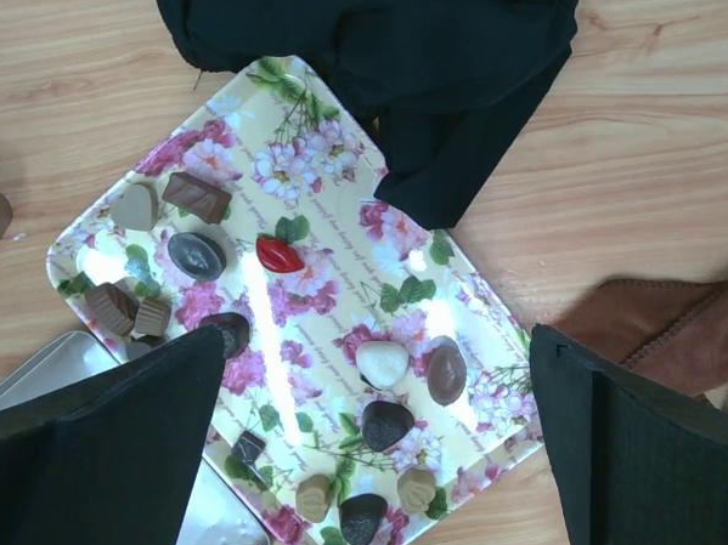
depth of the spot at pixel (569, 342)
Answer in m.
0.120 metres
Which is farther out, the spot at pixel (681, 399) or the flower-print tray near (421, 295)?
the flower-print tray near (421, 295)
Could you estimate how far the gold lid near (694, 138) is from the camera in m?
no gold lid in this image
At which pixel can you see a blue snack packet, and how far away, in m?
not found
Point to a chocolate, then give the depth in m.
(385, 425), 0.331 metres
